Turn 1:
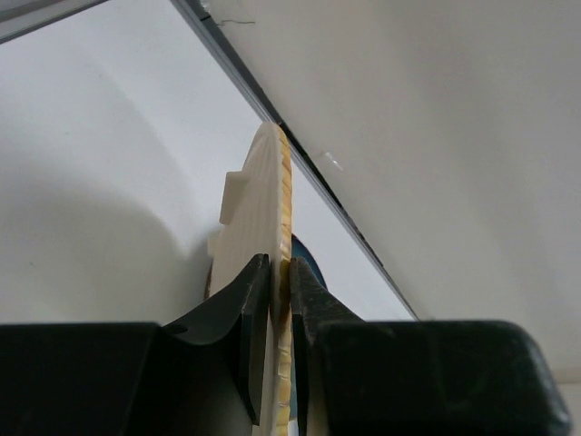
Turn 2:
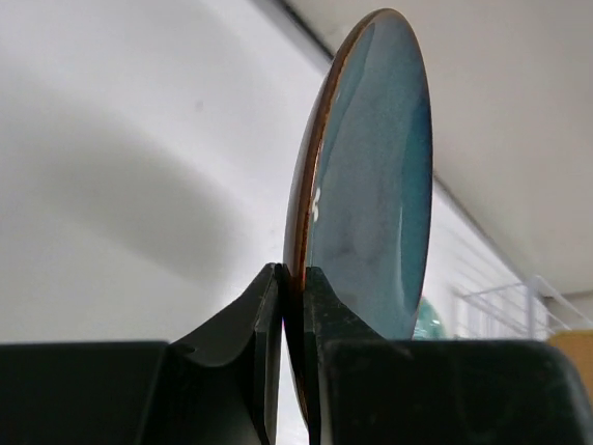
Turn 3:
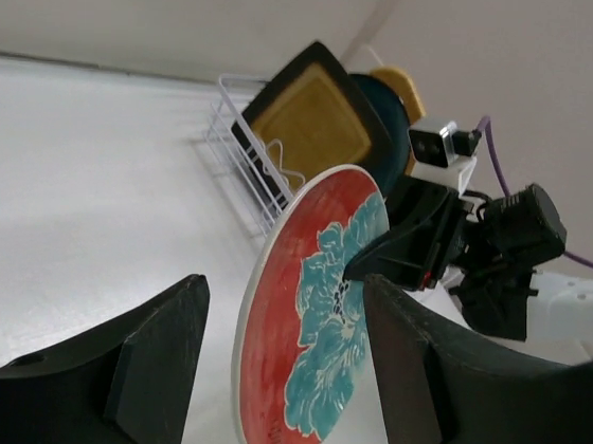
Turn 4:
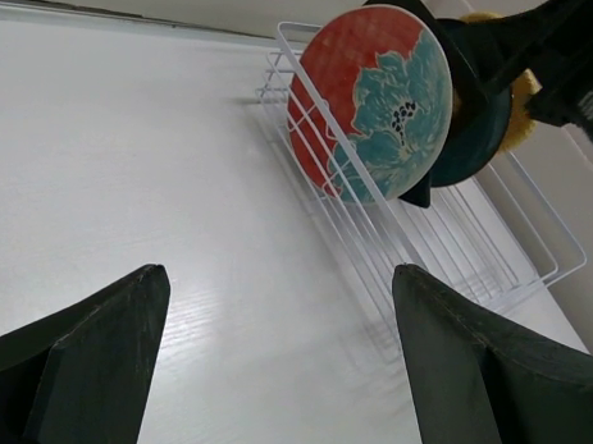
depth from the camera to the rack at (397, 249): 64.5 centimetres
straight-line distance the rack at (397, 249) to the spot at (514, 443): 58.7 centimetres
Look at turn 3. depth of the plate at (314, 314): 29.9 centimetres
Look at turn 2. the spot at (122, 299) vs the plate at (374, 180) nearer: The plate at (374, 180)
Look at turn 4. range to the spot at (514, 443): 6.7 centimetres
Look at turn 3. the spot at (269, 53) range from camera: 79.8 centimetres
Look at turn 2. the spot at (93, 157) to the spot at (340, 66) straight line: 21.6 centimetres
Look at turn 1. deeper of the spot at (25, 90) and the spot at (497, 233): The spot at (497, 233)
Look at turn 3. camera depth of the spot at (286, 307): 26.4 centimetres
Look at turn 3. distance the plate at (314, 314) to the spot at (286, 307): 4.2 centimetres
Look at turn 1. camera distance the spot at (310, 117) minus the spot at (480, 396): 52.5 centimetres
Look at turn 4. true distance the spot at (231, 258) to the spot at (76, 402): 41.7 centimetres
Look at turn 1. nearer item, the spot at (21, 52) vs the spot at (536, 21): The spot at (21, 52)
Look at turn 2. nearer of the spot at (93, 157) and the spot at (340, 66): The spot at (340, 66)
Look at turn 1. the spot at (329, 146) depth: 58.1 centimetres
